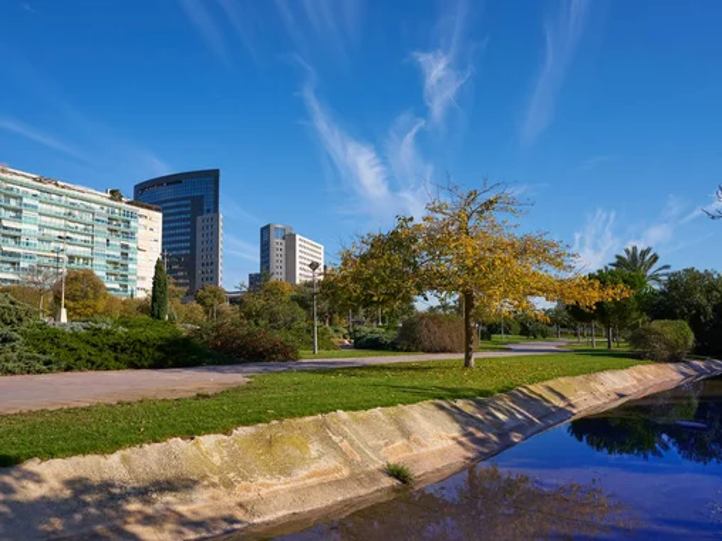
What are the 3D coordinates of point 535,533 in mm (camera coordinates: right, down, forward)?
(1961, 2963, 6856)

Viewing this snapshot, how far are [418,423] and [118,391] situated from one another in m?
7.36

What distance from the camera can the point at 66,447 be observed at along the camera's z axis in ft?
23.5

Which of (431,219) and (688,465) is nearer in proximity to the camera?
(688,465)

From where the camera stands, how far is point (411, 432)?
10.9 meters

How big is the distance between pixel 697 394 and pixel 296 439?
19.3 metres

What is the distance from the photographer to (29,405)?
1145 centimetres

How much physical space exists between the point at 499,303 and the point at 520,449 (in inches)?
290

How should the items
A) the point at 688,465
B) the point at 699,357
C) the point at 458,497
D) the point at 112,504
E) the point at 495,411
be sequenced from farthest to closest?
the point at 699,357 → the point at 495,411 → the point at 688,465 → the point at 458,497 → the point at 112,504

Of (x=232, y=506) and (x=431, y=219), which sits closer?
(x=232, y=506)

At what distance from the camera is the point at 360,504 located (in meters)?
8.15

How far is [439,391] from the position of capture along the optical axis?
14.2 meters

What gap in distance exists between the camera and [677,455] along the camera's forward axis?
37.5 ft

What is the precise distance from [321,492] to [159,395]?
6.40 m

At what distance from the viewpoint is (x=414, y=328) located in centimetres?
3808

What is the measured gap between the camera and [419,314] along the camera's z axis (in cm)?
3899

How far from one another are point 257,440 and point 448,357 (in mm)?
22486

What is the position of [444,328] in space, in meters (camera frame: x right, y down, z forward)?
(5.12, 3.59, 37.46)

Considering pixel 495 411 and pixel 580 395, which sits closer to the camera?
pixel 495 411

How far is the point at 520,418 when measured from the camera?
14.4 m

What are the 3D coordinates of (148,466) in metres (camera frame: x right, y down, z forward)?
(-2.57, 2.37, 7.33)

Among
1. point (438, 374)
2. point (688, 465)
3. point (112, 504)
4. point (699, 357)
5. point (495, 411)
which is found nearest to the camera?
point (112, 504)

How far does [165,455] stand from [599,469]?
22.7 feet
